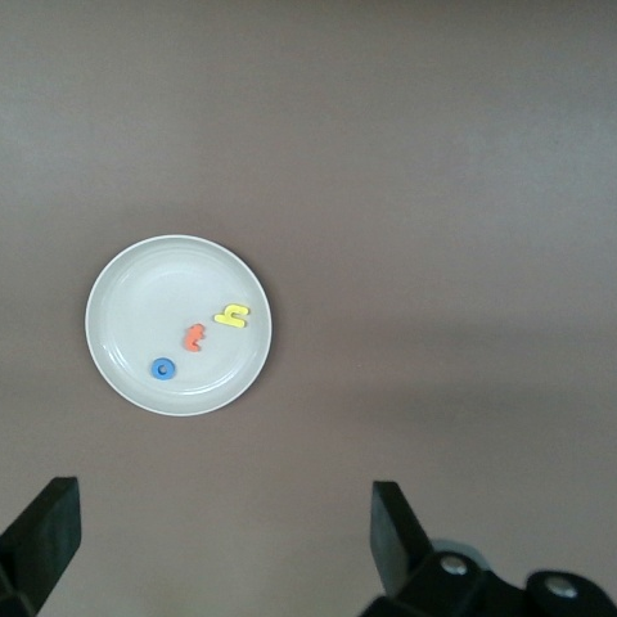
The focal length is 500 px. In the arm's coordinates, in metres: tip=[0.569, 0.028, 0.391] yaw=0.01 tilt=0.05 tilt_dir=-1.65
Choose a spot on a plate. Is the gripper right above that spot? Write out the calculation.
Plate: at (178, 314)
Going straight down, the gripper lands at: (250, 308)
Error right in the picture: about -0.081 m
Error up in the picture: about -0.007 m
Picture right, in the arm's axes = (cos(yaw), sin(yaw)) = (cos(0.01), sin(0.01)) = (1.000, 0.010)
Picture up, in the arm's axes = (-sin(yaw), cos(yaw)) = (-0.010, 1.000)
Move = error right * picture right + error up * picture up = -0.081 * (1.000, 0.010) + (-0.007) * (-0.010, 1.000) = (-0.081, -0.008) m
Target = tip + move = (0.569, 0.028) + (-0.081, -0.008) = (0.488, 0.020) m
Distance to move = sqrt((-0.081)^2 + (-0.008)^2) = 0.081 m
Lined up (within 0.02 m)? 0.081 >= 0.02, so no
